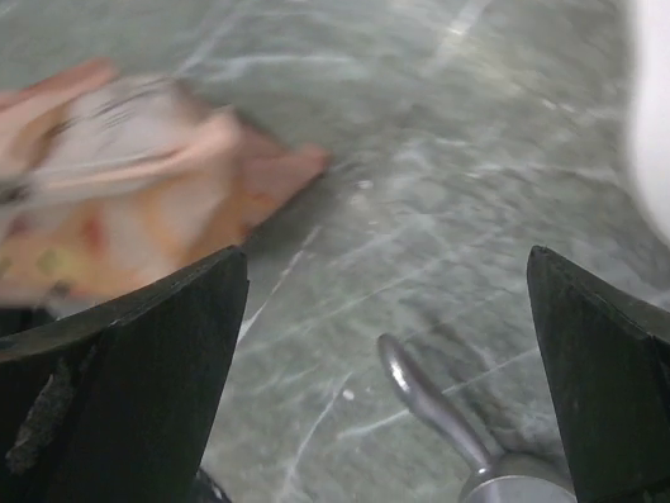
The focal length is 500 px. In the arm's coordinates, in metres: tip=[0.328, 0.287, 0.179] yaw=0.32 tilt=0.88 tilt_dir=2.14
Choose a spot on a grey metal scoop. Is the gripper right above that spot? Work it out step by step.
Grey metal scoop: at (504, 478)
Spot straight below the gripper: (473, 218)
Error right in the picture ≈ 0.023 m
Error up in the picture ≈ -0.138 m
Picture right, in the arm's axes = (cos(yaw), sin(yaw)) = (cos(0.32), sin(0.32)) = (0.949, 0.315)
Picture up, in the arm's axes = (-sin(yaw), cos(yaw)) = (-0.315, 0.949)
Move = error right · picture right + error up · picture up = 0.023 · (0.949, 0.315) + (-0.138) · (-0.315, 0.949) = (0.065, -0.124) m
New position = tip + move = (0.328, 0.287) + (0.065, -0.124) = (0.393, 0.163) m
Length of the move = √(0.065² + (-0.124)²) = 0.140 m
Lined up (within 0.02 m)? 0.140 ≥ 0.02, so no
